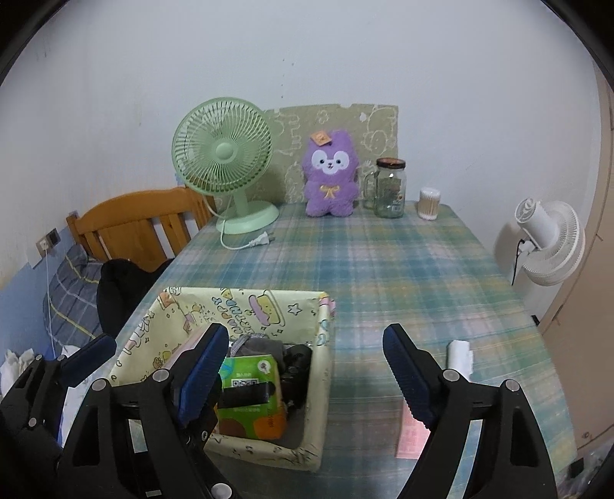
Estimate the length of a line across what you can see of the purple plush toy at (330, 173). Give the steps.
Physical span: about 12.4 cm
Opposite edges: (304, 173), (355, 173)
Span in the image = 355 - 304 = 51 px
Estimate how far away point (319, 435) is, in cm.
12.2
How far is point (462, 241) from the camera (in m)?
0.444
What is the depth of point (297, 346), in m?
0.237
